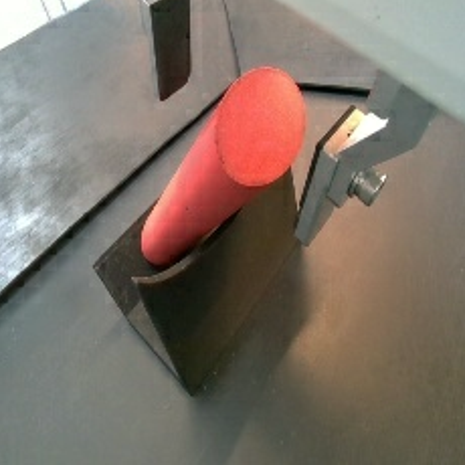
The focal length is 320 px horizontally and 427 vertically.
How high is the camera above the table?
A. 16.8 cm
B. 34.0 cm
A. 16.8 cm
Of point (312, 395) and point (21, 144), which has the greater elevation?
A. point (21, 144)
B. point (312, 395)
A. point (21, 144)
